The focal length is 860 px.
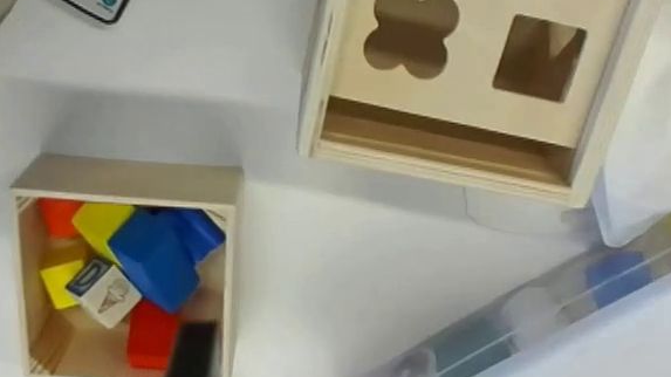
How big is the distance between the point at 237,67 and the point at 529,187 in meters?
0.20

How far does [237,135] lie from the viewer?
54.0 centimetres

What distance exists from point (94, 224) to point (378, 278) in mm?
196

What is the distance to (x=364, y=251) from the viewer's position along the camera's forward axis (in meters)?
0.58

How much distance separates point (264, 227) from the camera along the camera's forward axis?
567 millimetres

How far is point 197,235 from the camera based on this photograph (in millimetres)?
524

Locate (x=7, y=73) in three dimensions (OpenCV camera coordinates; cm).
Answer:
(-19.8, -6.9, 51.5)

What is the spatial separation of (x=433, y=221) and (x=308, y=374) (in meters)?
0.15

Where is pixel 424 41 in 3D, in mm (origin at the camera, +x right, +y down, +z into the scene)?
(41, -67, 408)

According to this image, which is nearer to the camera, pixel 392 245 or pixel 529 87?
pixel 529 87

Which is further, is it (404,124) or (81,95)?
(81,95)

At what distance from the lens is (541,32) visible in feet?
1.36

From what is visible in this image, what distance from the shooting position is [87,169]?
0.52m

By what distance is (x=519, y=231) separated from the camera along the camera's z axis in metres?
0.58

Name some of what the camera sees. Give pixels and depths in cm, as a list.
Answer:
- lid (473,7): 39.4 cm

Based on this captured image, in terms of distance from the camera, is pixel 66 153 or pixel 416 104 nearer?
pixel 416 104

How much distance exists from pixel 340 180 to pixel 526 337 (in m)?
0.15

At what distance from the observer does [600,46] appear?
40.5cm
